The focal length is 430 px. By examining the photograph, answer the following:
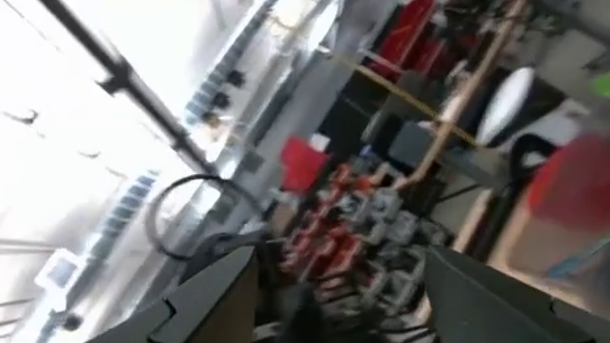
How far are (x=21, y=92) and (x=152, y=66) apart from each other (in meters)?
1.147

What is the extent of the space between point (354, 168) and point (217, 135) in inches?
102.80

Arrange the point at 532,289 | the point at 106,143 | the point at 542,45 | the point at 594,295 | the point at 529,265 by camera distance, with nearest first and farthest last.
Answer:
the point at 532,289
the point at 594,295
the point at 529,265
the point at 106,143
the point at 542,45

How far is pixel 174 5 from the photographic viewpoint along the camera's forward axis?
3526mm

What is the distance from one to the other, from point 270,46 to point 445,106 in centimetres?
281.5

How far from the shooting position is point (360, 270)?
227.9 cm

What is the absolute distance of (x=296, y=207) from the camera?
7.690ft

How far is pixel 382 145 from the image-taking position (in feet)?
7.803

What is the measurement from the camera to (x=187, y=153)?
3.612 m

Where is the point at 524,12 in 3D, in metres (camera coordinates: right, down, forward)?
(1.223, -0.886, 2.404)

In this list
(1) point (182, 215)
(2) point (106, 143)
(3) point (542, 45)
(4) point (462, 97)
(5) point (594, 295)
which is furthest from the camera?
(1) point (182, 215)

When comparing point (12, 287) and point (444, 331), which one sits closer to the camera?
point (444, 331)

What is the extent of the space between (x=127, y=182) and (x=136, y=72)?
201.0 centimetres

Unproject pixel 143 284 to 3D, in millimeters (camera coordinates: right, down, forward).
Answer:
(-1989, 1392, 5103)

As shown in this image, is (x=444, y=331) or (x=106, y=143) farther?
(x=106, y=143)

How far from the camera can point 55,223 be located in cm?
357.2

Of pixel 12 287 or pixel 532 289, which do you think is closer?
pixel 532 289

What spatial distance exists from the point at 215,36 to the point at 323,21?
1.695 metres

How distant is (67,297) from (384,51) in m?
4.349

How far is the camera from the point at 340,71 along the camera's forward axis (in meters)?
5.338

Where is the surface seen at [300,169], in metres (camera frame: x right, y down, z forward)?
(-0.028, -0.009, 2.404)

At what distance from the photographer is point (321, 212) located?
7.621ft

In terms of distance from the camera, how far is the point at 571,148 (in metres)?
0.449
